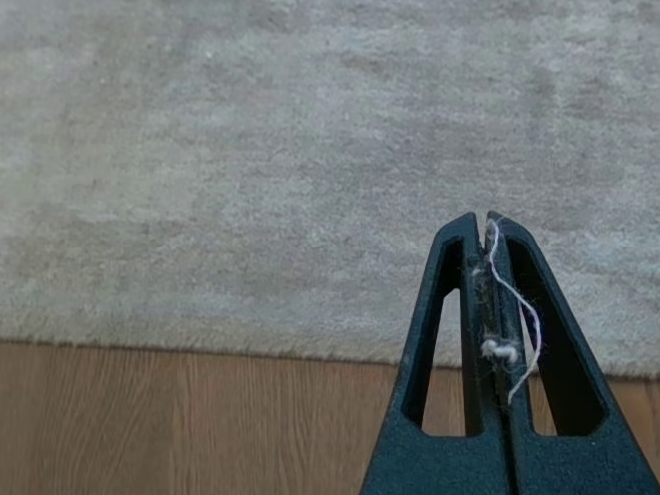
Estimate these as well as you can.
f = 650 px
Input: From where this photo was taken, how far away is the spot at pixel (511,172)? Use cm. Digits only.
Output: 59.5
Input: Can you tell how far the spot at pixel (0,343) is from the camera? Use cm. Digits only.
Output: 66.9
Input: What is the distance between the camera and the spot at pixel (226,325)? Use cm. Digits only.
Output: 61.8
Input: Give me the direct distance from the spot at pixel (226,325) to the spot at pixel (0,343). Use cm. Digits only.
Output: 22.6
Input: How far would I have to move to get from the spot at pixel (511,172) to the spot at pixel (528,134) in a straight line? Use cm. Digits only.
Output: 4.0
